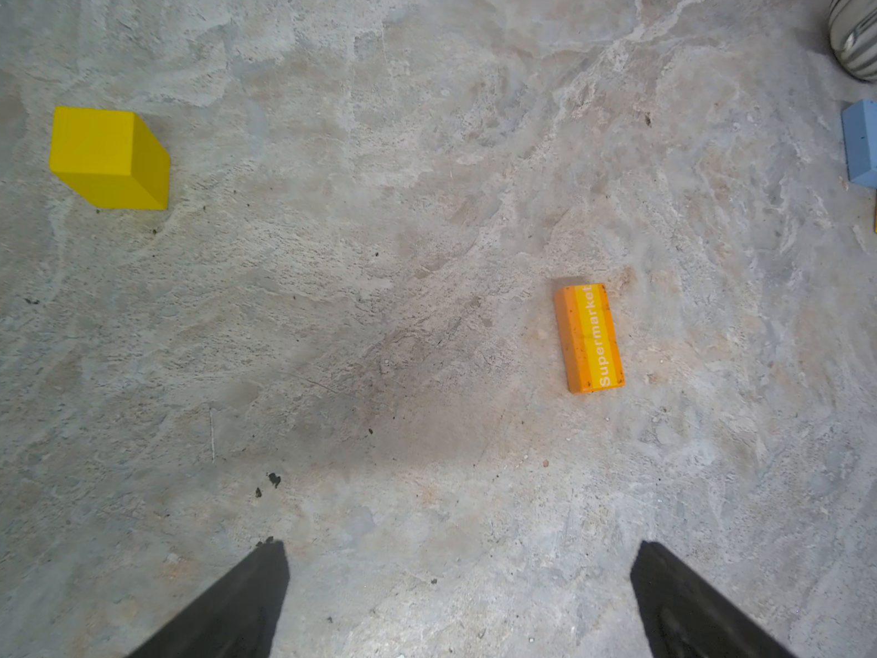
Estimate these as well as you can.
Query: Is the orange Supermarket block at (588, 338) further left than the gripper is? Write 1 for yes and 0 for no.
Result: 0
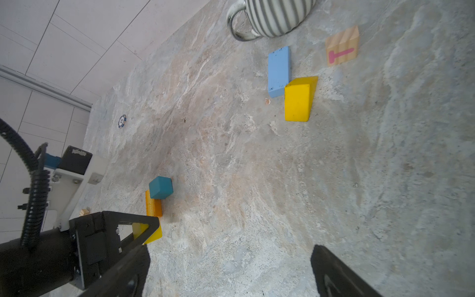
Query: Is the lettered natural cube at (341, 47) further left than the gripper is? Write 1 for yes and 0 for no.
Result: 0
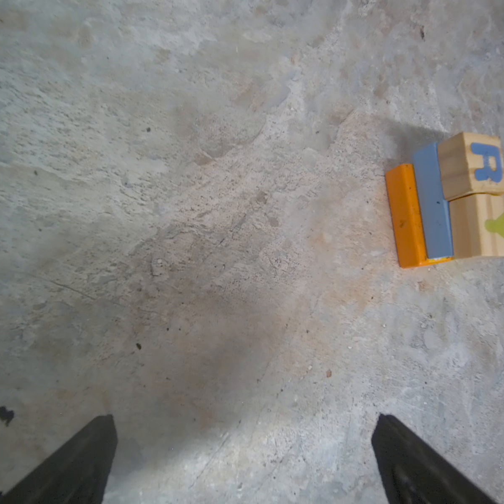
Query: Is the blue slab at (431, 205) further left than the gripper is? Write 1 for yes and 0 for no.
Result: 0
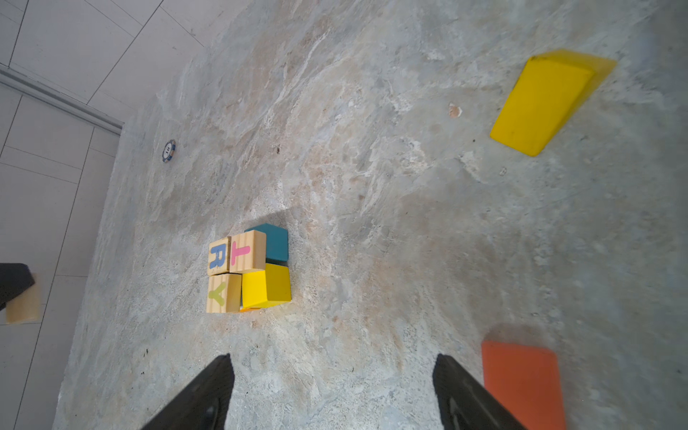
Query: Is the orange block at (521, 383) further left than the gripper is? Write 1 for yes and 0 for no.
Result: 0
